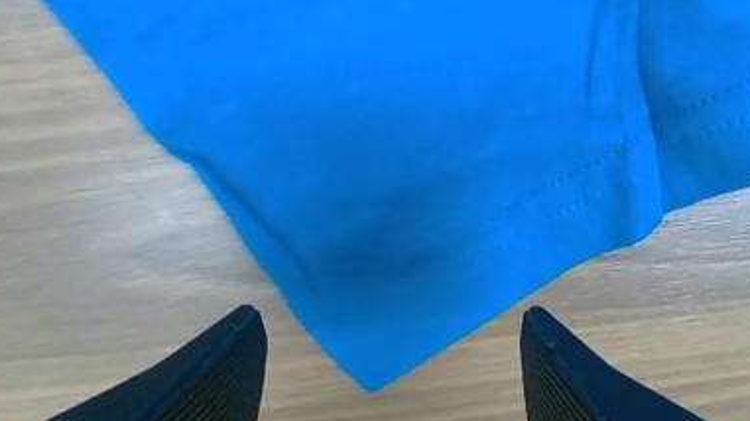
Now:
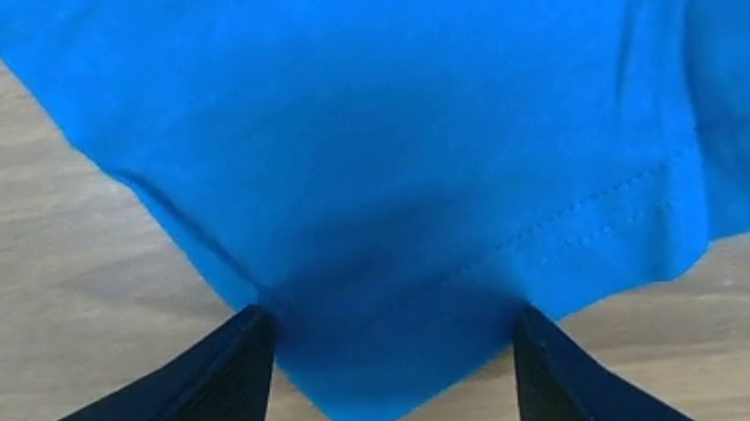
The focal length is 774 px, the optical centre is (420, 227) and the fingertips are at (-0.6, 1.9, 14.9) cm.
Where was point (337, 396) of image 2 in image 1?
[355, 349]
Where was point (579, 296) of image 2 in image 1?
[559, 262]
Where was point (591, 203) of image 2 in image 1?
[568, 181]
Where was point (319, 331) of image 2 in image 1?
[341, 294]
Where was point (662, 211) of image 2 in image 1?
[625, 186]
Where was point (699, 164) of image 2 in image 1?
[653, 146]
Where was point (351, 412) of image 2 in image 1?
[366, 364]
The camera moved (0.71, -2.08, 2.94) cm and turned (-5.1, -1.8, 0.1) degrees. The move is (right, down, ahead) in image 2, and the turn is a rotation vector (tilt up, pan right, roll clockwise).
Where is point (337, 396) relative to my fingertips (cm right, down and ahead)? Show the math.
In image 1: (355, 349)
Lens distortion: small
Without the rotation = (355, 349) rotated by (5.1, 1.8, -0.1) degrees = (380, 279)
Disparity in y = 279 − 396 = -117 px
Pixels from centre = 279 − 227 = 52 px
Depth = (focal length × move down − pixels from centre × move ahead) ÷ disparity = (774 × (-2.08) − 52 × 2.94) ÷ (-117) = (-1609.92 − 152.88) ÷ (-117) = -1762.8 ÷ (-117) = 15.1 cm
Right of the camera = (x − centre x) × depth ÷ focal length = (337 − 420) × 15.1 ÷ 774 = -1.6 cm
Down from the camera = (y − centre y) × depth ÷ focal length = (396 − 227) × 15.1 ÷ 774 = 3.3 cm
From the fingertips = (right, down, depth) − fingertips = (-1.6, 3.3, 15.1) − (-0.6, 1.9, 14.9) = (-1.0, 1.4, 0.2) cm
Between the fingers? yes
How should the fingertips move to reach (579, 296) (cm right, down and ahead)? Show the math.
In image 1: (559, 262)
Lens distortion: small
Without the rotation = (559, 262) rotated by (5.1, 1.8, -0.1) degrees = (584, 193)
Disparity in y = 193 − 296 = -103 px
Pixels from centre = 193 − 227 = -34 px
Depth = (focal length × move down − pixels from centre × move ahead) ÷ disparity = (774 × (-2.08) − (-34) × 2.94) ÷ (-103) = (-1609.92 − (-99.96)) ÷ (-103) = -1509.96 ÷ (-103) = 14.7 cm
Right of the camera = (x − centre x) × depth ÷ focal length = (579 − 420) × 14.7 ÷ 774 = 3.0 cm
Down from the camera = (y − centre y) × depth ÷ focal length = (296 − 227) × 14.7 ÷ 774 = 1.3 cm
From the fingertips = (right, down, depth) − fingertips = (3.0, 1.3, 14.7) − (-0.6, 1.9, 14.9) = (3.6, -0.6, -0.2) cm
Between the fingers? maybe
